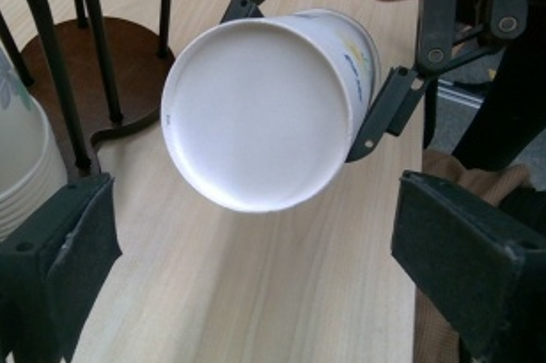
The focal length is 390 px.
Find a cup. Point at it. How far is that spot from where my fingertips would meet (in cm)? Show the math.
Where the fingertips would meet: pixel (253, 192), depth ≈ 11.2 cm
Cup: pixel (273, 78), depth ≈ 9.9 cm
Forward = object depth - fingertip depth = 9.9 - 11.2 = -1.3 cm
Right of the fingertips ≈ 0.4 cm
Down from the fingertips ≈ -3.0 cm
Total distance = √(forward² + right² + down²) = √((-1.3)² + 0.4² + (-3.0)²) = 3.3 cm
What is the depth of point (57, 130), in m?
0.229
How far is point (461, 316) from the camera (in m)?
0.073
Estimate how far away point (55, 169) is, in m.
0.186
